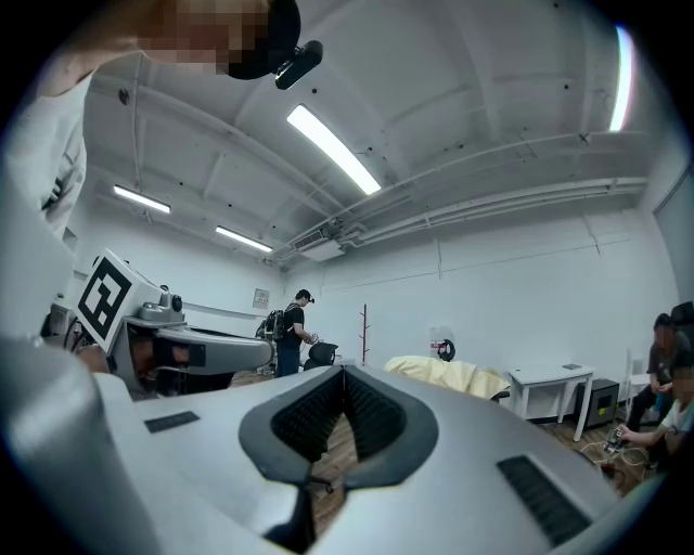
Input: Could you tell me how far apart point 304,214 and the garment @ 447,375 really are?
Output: 11.1 feet
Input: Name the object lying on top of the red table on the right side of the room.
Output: The table there is white, not red; a small dark flat object is on it.
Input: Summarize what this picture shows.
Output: A wide-angle view past a gripper's dark, textured fingers shows a white-walled room with several people, a white table and ceiling lights.
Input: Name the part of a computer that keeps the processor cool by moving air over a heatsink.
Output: The CPU fan
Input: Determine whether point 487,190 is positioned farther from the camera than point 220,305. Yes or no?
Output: No
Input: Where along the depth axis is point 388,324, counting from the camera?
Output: 8.2 feet
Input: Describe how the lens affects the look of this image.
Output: The view is strongly curved by a fisheye lens, with dark corners around the frame.
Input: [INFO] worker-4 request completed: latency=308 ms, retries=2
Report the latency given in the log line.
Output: 308 ms
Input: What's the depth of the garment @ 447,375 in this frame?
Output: 1.1 feet
